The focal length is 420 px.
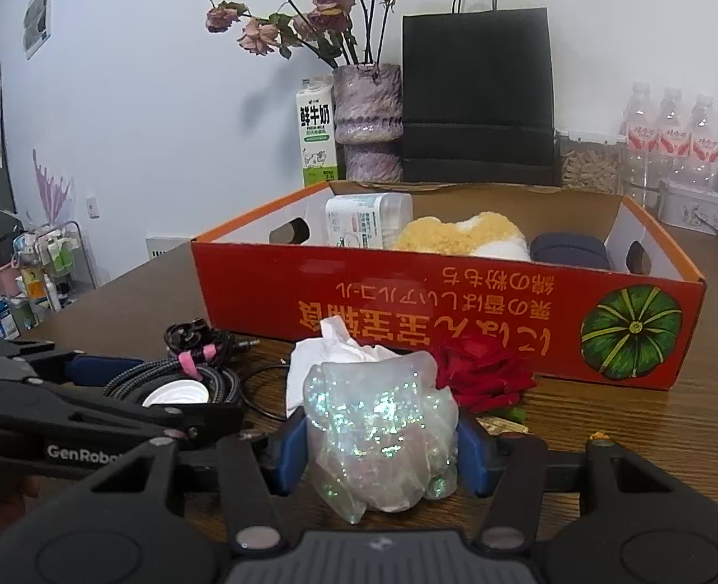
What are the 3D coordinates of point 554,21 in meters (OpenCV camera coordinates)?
(0.339, -0.493, 0.570)

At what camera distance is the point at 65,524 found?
0.047 metres

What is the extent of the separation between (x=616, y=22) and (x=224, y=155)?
964 mm

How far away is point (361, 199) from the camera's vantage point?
39.0 centimetres

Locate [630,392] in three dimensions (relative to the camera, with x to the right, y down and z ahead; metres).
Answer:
(0.156, 0.056, 0.198)

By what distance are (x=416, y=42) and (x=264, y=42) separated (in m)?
0.260

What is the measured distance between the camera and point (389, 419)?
0.397 feet

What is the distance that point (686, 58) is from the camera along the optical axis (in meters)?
0.472

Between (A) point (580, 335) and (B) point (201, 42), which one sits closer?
(A) point (580, 335)

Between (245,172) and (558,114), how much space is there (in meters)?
0.753

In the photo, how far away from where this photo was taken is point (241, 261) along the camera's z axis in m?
0.269

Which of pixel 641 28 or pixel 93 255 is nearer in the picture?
pixel 641 28

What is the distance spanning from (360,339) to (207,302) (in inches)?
4.98

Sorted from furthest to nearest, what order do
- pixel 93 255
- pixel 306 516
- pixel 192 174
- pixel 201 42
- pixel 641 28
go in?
pixel 93 255 → pixel 192 174 → pixel 201 42 → pixel 641 28 → pixel 306 516

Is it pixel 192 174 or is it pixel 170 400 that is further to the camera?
pixel 192 174

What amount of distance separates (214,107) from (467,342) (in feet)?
3.419

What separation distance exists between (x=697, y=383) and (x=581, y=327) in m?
0.101

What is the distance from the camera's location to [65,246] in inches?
56.71

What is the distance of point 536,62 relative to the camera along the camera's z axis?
53.2 centimetres

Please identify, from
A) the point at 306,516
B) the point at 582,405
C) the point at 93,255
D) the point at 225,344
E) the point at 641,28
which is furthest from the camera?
the point at 93,255

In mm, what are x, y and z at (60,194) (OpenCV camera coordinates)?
(-1415, -482, 1559)

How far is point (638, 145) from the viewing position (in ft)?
1.758

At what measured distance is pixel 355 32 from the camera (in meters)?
0.653
